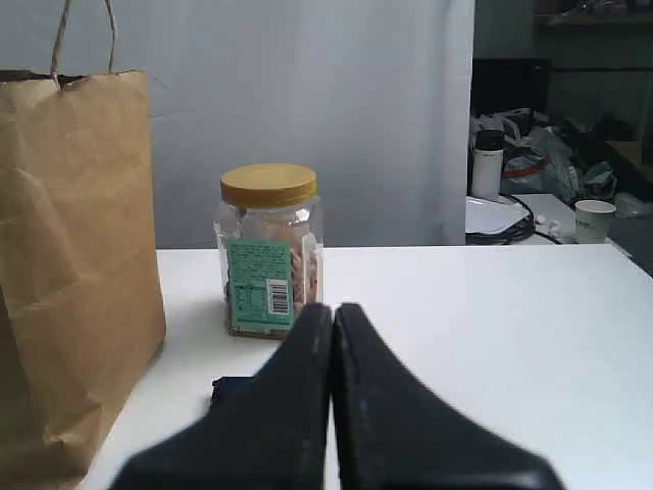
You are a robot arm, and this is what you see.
**How far is pixel x=532, y=141 beyond the cluttered bench at x=485, y=216 as seen from the camera?**
73.9 in

**Is pixel x=319, y=267 less than 30 in away from where the picture was taken?**
Yep

**How far is the cup at x=592, y=218 to pixel x=421, y=403?**
42.2 in

**Is the distance from the camera to pixel x=524, y=166 smaller than the distance from the camera to the flask at x=489, y=164?**
Nope

**Which is farther away in this picture, the cup at x=592, y=218 or pixel x=67, y=98?**
The cup at x=592, y=218

